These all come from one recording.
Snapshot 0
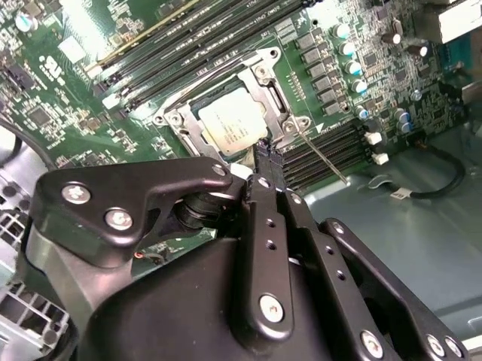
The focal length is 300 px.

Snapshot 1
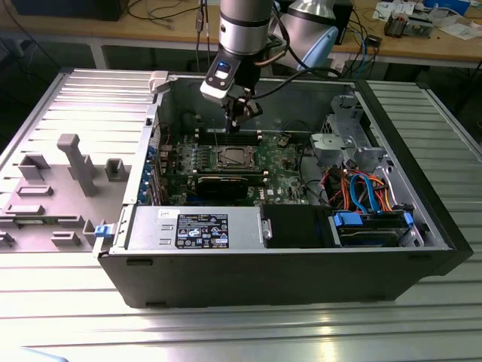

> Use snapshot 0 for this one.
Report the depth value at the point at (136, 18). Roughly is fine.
19cm
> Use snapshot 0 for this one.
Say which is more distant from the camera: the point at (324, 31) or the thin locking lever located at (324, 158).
the thin locking lever located at (324, 158)
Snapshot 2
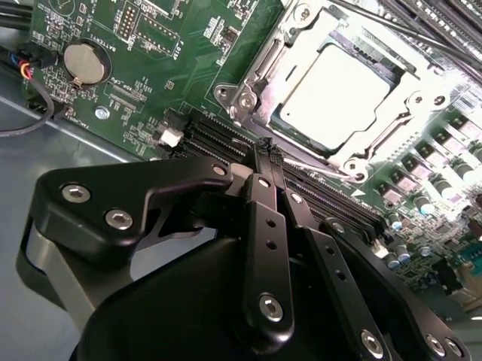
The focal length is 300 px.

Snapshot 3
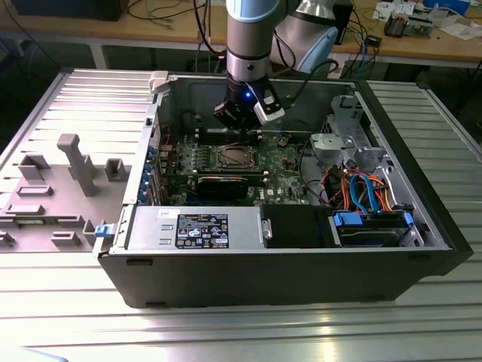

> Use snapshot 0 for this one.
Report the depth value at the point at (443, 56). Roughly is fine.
20cm
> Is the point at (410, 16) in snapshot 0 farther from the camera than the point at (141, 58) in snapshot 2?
yes
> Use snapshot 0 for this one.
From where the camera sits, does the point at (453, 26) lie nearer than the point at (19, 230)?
yes
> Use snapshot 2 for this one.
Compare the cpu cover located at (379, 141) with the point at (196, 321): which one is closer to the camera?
the point at (196, 321)
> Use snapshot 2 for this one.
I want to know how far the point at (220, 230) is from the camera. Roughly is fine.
11cm
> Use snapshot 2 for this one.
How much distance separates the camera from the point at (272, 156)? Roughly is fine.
15cm
